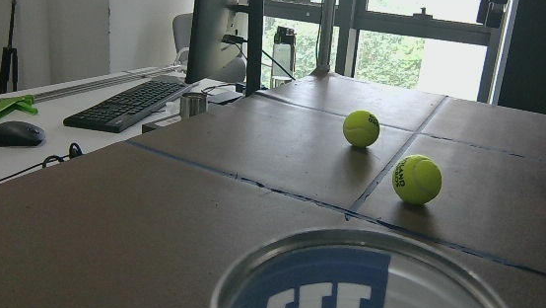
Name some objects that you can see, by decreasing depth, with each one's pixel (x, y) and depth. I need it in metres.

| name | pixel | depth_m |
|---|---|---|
| black keyboard | [125, 109] | 1.168 |
| metal cup | [194, 103] | 0.964 |
| yellow tennis ball | [361, 127] | 0.804 |
| yellow tennis ball | [416, 179] | 0.611 |

